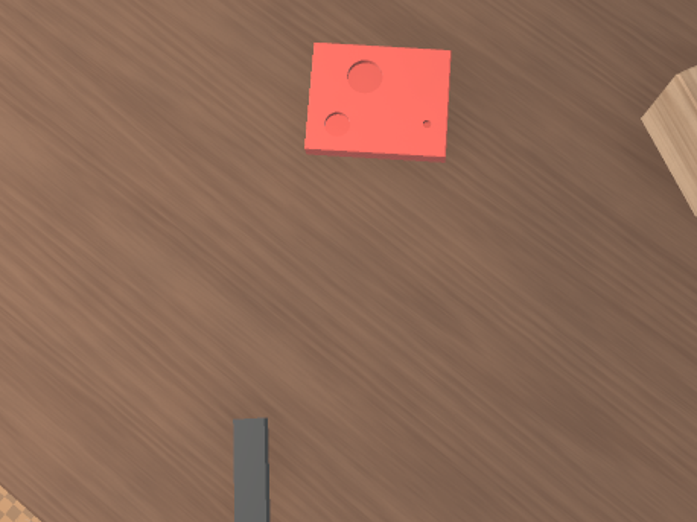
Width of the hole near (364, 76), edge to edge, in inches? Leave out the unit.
0.7
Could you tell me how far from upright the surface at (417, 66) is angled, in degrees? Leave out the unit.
90
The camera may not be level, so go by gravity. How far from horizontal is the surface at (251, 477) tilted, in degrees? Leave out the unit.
0
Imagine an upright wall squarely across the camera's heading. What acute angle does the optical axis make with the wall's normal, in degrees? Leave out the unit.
79
